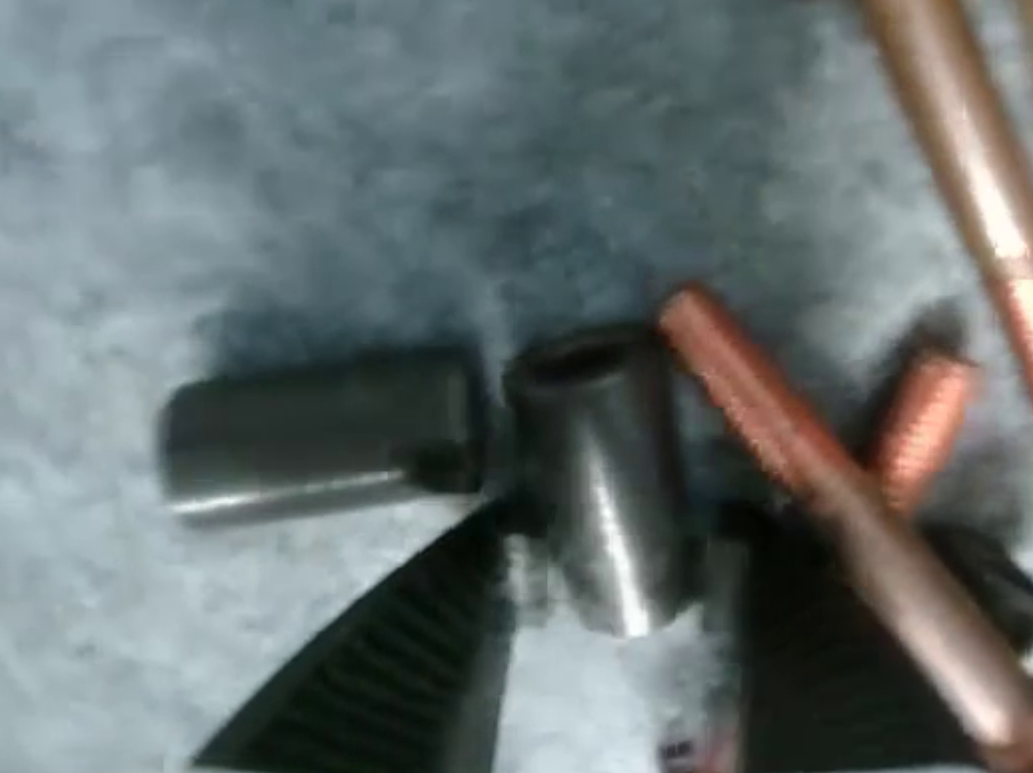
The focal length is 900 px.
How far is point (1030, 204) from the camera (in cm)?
9.3
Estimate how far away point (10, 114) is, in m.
0.096
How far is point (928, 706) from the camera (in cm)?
8.6
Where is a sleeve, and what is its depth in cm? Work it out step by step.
Location: (596, 464)
Endpoints: (584, 332), (623, 636)
Span in the image = √((623 − 584)² + (636 − 332)²) = 306 px
Actual span ≈ 3.5 cm
Depth = focal length × actual span ÷ span in the image = 900 × 3.5 ÷ 306 = 10.3 cm
